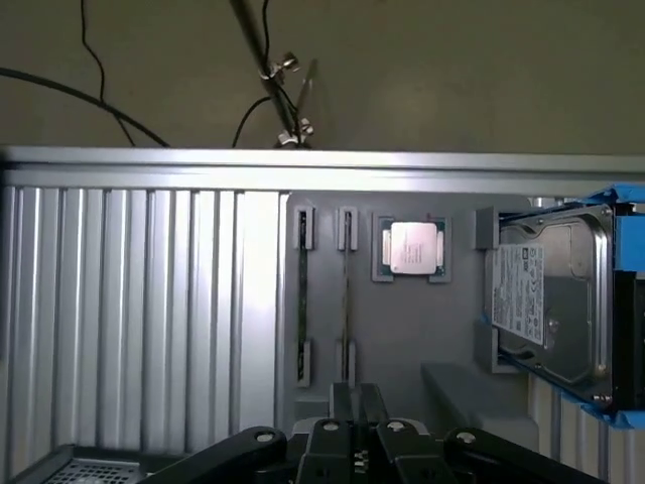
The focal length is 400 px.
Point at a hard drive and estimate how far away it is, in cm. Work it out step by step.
Position in the image: (554, 308)
Edge pixels: (565, 209), (565, 389)
Span in pixels = 389 - 209 = 180 px
Real span ~ 9.9 cm
Depth = focal length * real span / span in pixels = 400 * 9.9 / 180 = 22.0 cm
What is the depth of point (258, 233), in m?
0.346
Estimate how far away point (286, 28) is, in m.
1.195
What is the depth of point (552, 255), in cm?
22.6
